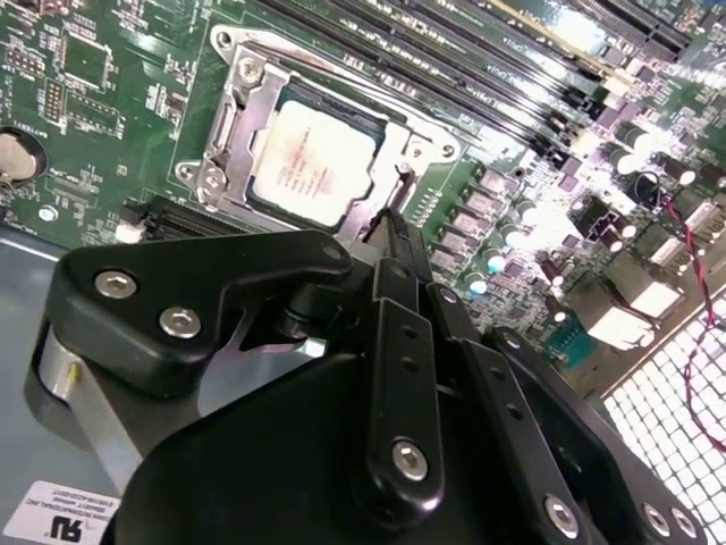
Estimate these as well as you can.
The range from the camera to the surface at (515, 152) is 187 mm.
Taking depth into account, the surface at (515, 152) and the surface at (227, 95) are 118 mm apart.
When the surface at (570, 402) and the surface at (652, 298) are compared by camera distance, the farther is the surface at (652, 298).
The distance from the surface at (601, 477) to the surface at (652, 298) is 131 mm.
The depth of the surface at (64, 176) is 196 mm.
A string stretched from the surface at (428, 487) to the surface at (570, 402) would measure 59 mm.
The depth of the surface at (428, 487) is 62 mm.
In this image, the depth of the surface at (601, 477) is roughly 89 mm.
